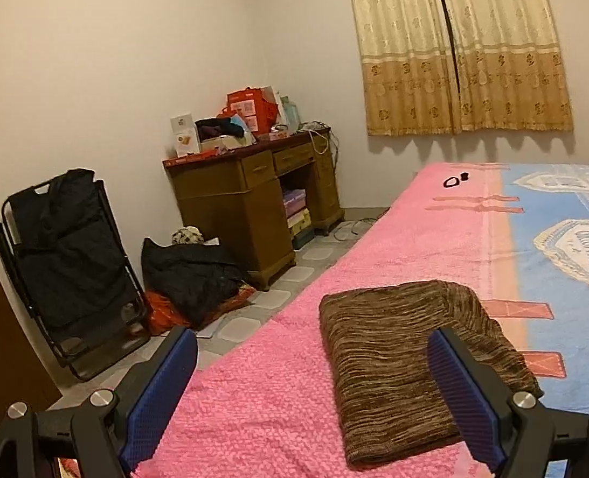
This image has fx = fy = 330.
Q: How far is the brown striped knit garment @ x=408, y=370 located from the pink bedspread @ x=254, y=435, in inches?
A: 6.4 in.
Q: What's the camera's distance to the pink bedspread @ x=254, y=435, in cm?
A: 27.4 cm.
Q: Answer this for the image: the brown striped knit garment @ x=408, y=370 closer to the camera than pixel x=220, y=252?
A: Yep.
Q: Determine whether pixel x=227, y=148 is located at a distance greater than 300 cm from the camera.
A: Nope.
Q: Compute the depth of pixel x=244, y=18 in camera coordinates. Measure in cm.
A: 218.2 cm.
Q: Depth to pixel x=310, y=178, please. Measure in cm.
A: 219.2 cm.
